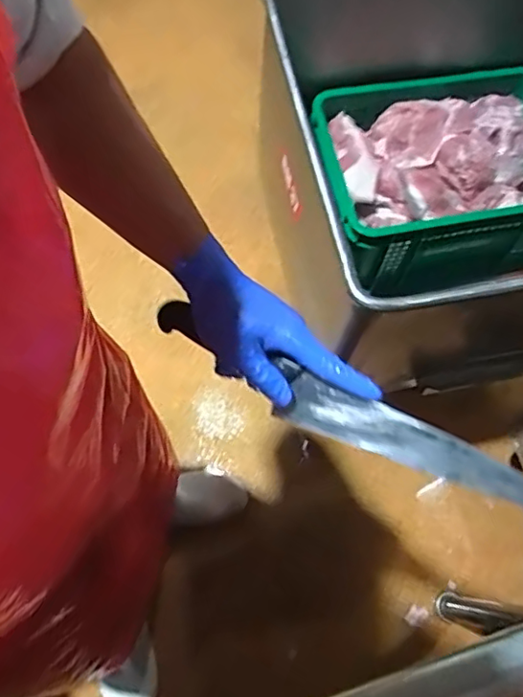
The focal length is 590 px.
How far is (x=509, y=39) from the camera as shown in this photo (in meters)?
1.163

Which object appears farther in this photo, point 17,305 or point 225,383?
point 225,383

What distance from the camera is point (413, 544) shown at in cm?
126.0

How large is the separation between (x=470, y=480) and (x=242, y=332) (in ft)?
0.678

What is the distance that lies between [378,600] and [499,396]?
52.1 centimetres

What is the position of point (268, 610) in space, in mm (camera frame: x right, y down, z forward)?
(19, 559, 1301)

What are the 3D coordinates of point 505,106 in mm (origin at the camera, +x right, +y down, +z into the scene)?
(509, -507, 1176)

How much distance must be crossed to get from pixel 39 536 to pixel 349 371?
24.4 cm

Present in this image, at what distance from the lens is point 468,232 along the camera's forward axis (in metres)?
1.111

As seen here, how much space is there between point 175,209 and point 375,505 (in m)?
1.005

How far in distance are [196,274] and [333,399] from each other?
5.88 inches

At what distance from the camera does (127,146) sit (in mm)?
438

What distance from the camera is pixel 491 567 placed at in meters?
1.232

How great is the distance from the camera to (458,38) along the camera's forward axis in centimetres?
125.1

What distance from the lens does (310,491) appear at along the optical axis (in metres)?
1.342

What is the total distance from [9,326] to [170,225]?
231mm

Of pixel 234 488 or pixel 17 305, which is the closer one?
pixel 17 305

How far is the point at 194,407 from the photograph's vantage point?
4.474 feet

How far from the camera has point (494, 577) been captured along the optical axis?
4.008 feet

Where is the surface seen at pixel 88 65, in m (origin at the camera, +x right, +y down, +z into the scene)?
(-0.123, -0.204, 0.412)
